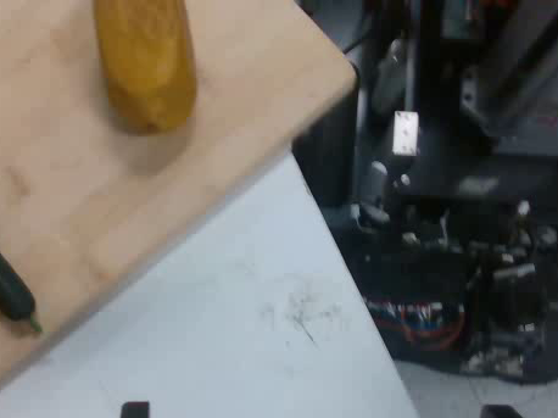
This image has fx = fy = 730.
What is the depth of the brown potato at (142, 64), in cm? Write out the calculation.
Actual size ≈ 4.7 cm
Edges: (103, 69), (192, 58)
Apparent size = √((192 - 103)² + (69 - 58)²) = 90 px
Depth = focal length × actual size / apparent size = 730 × 4.7 / 90 = 38.1 cm
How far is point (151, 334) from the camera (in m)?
0.42
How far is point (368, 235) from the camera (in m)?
0.79
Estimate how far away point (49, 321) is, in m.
0.42
